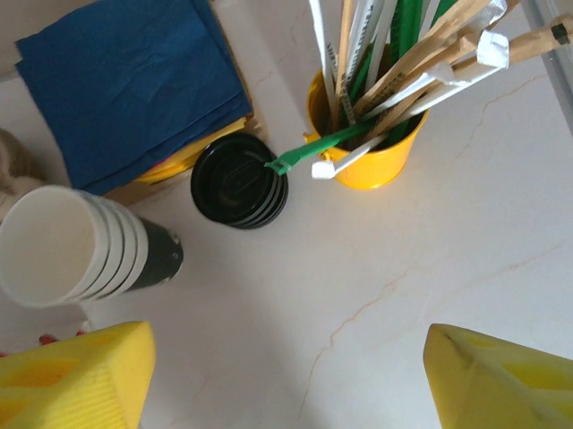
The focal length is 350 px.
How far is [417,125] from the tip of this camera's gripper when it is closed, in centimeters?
21.9

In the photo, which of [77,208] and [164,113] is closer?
[77,208]

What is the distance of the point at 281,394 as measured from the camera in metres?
0.354

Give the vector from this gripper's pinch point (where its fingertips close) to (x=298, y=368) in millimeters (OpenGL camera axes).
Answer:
(13, -122, -260)

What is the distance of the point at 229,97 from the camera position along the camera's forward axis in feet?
1.147

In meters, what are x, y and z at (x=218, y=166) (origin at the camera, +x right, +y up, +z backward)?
(-0.067, 0.048, -0.356)

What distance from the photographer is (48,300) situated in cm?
24.5

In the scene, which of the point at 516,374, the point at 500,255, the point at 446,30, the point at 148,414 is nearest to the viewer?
the point at 516,374

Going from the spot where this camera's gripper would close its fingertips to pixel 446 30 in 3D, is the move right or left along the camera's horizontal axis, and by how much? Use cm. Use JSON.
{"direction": "right", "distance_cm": 8.0}

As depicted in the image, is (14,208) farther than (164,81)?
No

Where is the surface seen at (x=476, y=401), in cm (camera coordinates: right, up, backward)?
(3.9, -3.8, -7.0)

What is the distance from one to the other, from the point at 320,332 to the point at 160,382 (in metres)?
0.185

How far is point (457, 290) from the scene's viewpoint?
33.7 centimetres

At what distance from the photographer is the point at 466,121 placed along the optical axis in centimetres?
36.1

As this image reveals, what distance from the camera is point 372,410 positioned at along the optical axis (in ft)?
1.097

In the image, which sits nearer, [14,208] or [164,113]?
[14,208]

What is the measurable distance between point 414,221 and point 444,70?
197mm

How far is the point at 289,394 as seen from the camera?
13.86 inches

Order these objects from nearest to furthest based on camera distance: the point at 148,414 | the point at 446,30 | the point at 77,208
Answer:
the point at 446,30 < the point at 77,208 < the point at 148,414

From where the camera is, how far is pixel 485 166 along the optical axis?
350mm

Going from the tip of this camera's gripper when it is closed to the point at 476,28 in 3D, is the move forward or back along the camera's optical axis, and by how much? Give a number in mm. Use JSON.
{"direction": "forward", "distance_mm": 77}

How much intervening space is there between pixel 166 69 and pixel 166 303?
0.838 ft

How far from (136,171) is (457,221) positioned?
0.327 m

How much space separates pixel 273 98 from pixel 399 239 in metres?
0.213

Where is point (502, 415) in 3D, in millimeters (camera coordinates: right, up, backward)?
(39, -36, -62)

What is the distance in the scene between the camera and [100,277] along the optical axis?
10.14 inches

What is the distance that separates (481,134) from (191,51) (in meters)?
0.312
